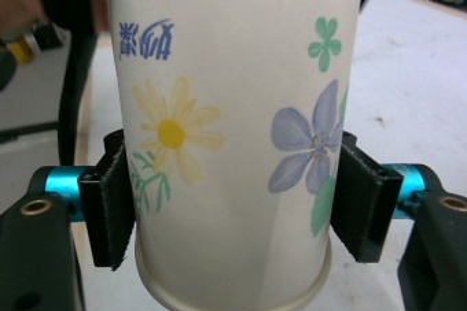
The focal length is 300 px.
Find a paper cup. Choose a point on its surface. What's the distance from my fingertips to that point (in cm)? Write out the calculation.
Where the fingertips would meet: at (226, 187), depth ≈ 11.2 cm
Paper cup: at (234, 65), depth ≈ 6.1 cm
Ahead = object depth - fingertip depth = 6.1 - 11.2 = -5.1 cm
Right of the fingertips ≈ -0.2 cm
Down from the fingertips ≈ -2.9 cm
Total distance = √(ahead² + right² + down²) = √((-5.1)² + (-0.2)² + (-2.9)²) = 5.9 cm
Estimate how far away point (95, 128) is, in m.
0.294
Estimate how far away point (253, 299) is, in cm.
8.1
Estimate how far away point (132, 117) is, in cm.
7.5
